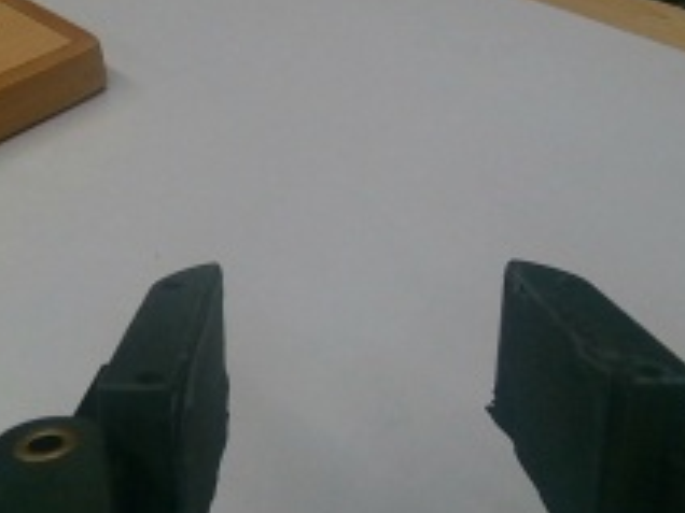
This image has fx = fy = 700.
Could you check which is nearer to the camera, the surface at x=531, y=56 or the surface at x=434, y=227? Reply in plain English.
The surface at x=434, y=227 is nearer.
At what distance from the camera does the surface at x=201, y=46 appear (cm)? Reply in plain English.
The depth is 31.7 cm.
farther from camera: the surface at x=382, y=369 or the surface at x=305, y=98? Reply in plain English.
The surface at x=305, y=98 is the farther one.
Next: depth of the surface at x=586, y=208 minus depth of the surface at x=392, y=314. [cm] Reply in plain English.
The surface at x=586, y=208 is farther by 4.3 cm.
